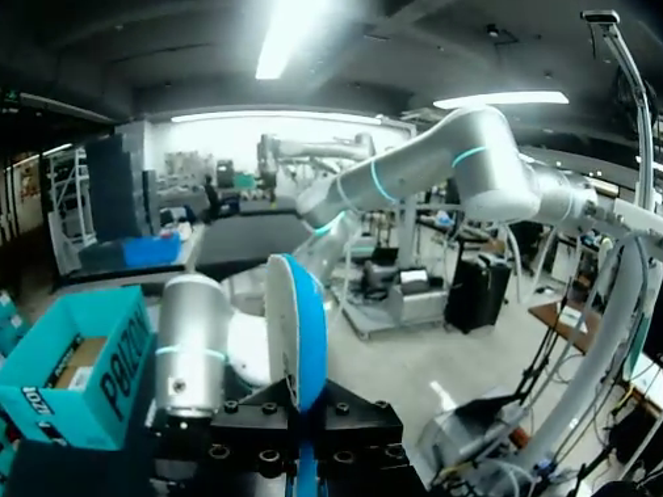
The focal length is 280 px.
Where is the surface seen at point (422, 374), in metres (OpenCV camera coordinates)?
(0.590, 0.774, 1.560)

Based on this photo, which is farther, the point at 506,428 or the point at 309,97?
the point at 309,97

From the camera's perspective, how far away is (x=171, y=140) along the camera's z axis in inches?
162.62

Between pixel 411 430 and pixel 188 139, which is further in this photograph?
pixel 188 139

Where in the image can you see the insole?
(299,338)

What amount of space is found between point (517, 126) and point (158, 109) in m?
6.53

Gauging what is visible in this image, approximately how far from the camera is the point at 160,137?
160.21 inches

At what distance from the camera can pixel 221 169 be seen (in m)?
4.18

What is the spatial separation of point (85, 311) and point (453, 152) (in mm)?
941

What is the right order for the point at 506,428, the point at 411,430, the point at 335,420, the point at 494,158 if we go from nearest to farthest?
the point at 335,420, the point at 494,158, the point at 506,428, the point at 411,430

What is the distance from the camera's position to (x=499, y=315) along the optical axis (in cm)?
234.8

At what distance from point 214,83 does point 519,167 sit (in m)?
5.12

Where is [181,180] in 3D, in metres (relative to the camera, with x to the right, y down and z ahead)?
(-2.546, -1.256, 4.223)

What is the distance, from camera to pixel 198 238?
1.68 meters

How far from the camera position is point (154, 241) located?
1.27 meters

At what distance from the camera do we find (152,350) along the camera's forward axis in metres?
0.57

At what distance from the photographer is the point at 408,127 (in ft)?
16.35

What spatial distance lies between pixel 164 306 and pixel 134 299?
329 mm
